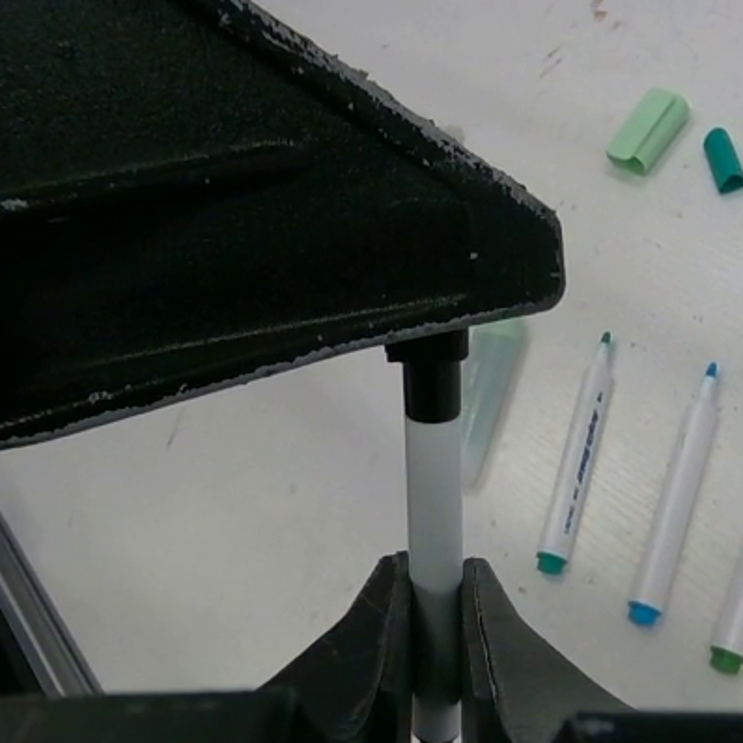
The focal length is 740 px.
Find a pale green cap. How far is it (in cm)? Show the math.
Pixel: (648, 131)
Edge pixels: (622, 167), (677, 93)
Span in the image = sqrt((677 - 622)^2 + (167 - 93)^2) = 92 px
Physical span: about 4.2 cm
Depth = focal length * physical span / span in the image = 740 * 4.2 / 92 = 33.8 cm
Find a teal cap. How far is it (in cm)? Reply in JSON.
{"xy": [723, 159], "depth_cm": 33.5}
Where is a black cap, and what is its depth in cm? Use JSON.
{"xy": [430, 385], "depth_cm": 10.9}
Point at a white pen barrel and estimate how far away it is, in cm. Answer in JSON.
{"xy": [430, 501], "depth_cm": 11.6}
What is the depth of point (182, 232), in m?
0.083
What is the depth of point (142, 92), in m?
0.077
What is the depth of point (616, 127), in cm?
37.5
